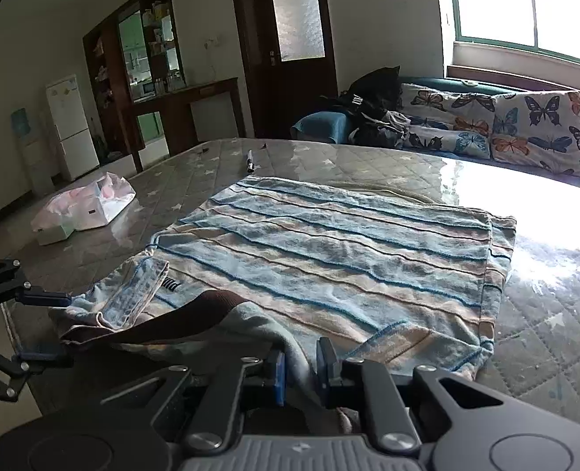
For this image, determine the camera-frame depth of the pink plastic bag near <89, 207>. 50.6 centimetres.
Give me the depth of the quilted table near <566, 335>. 20.0 centimetres.
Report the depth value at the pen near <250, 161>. 65.1 centimetres.
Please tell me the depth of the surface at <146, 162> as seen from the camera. 360.6 centimetres.
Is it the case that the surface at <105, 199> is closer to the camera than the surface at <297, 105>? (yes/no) Yes.
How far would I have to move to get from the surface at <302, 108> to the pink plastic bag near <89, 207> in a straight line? 245.9 centimetres.
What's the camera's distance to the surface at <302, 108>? 268.7 centimetres.
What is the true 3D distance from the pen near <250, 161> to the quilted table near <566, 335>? 60.0 centimetres.
